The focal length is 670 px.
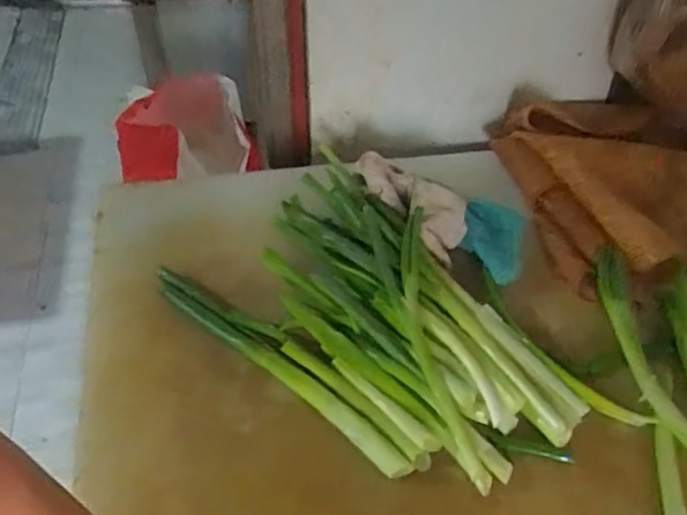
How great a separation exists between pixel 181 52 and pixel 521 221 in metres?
1.103

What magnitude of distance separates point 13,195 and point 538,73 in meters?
1.612

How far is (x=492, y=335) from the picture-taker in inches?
25.06

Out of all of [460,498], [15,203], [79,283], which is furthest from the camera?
[15,203]

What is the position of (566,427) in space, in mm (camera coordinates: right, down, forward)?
(195, 149, 576)

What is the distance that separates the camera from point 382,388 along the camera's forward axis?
0.601 m

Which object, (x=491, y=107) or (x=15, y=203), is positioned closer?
(x=491, y=107)

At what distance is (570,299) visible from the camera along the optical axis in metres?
0.673

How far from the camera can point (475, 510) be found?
0.530 m

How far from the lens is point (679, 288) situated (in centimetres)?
69.8

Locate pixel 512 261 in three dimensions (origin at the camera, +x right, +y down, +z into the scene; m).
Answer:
(0.180, 0.004, 0.711)

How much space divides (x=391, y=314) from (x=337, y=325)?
5.4cm

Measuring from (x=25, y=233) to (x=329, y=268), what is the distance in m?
1.493

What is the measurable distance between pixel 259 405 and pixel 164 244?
0.236m

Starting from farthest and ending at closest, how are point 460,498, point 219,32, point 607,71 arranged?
1. point 219,32
2. point 607,71
3. point 460,498

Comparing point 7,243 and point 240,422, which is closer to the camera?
point 240,422

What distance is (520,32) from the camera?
2.433 ft

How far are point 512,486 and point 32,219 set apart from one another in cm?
172.3

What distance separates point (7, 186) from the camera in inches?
79.27

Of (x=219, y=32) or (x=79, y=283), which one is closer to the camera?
(x=219, y=32)

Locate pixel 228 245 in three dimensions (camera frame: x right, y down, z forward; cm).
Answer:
(-12.0, -1.2, 71.4)

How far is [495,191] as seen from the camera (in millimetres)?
804

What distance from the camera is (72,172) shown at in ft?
6.849
